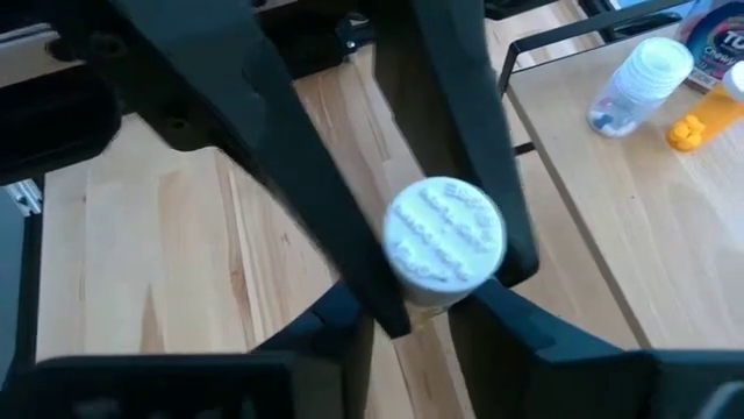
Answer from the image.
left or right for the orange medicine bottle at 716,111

right

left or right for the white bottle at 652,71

right

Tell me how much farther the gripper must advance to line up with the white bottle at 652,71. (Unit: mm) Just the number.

134

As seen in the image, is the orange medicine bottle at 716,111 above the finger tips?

Yes

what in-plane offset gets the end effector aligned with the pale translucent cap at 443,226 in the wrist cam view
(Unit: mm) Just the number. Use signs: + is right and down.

(1, -30)

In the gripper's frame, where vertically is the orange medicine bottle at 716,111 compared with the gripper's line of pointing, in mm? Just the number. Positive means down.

-32

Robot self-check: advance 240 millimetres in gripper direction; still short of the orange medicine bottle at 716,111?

No

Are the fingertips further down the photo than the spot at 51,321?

No

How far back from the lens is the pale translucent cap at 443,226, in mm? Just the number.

65

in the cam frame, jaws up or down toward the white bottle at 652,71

up

